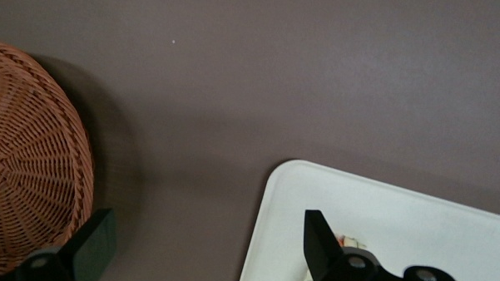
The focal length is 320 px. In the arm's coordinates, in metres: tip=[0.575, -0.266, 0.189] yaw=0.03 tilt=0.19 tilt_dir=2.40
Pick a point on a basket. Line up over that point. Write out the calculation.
Basket: at (17, 164)
Spot straight below the gripper: (247, 153)
Error right in the image ≈ -0.260 m
Error up in the image ≈ -0.013 m
Image right, in the arm's axes = (cos(yaw), sin(yaw)) = (cos(0.03), sin(0.03)) = (1.000, 0.030)
Image up, in the arm's axes = (-sin(yaw), cos(yaw)) = (-0.030, 1.000)
Move = error right · image right + error up · image up = -0.260 · (1.000, 0.030) + (-0.013) · (-0.030, 1.000) = (-0.260, -0.021) m
New position = tip + move = (0.575, -0.266) + (-0.260, -0.021) = (0.315, -0.287) m
Distance to move = √((-0.260)² + (-0.021)²) = 0.261 m
Lined up already (within 0.02 m)? 0.261 ≥ 0.02, so no
